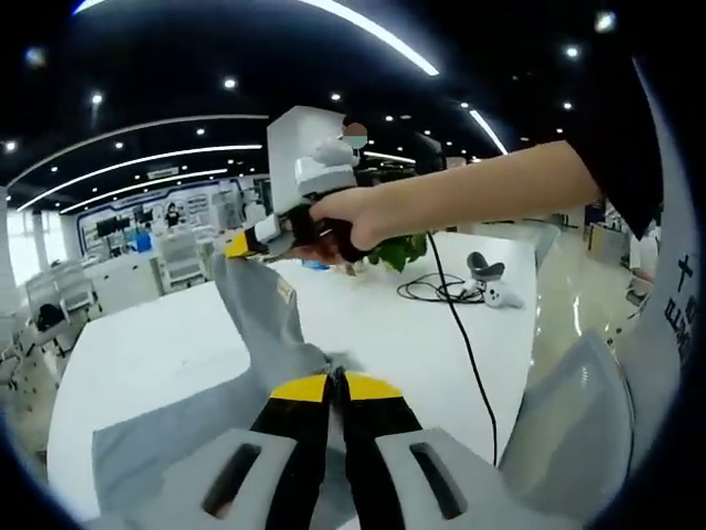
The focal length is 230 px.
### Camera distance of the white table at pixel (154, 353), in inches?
17.6 inches, roughly.

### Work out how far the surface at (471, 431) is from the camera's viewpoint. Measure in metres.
That's 0.255 metres.

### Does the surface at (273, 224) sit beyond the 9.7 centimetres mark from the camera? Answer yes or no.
Yes.

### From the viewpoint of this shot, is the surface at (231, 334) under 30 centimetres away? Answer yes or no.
No.

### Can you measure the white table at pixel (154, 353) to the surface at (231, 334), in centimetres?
roughly 24.6 centimetres

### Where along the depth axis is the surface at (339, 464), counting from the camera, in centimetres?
I'd say 23.1 centimetres.

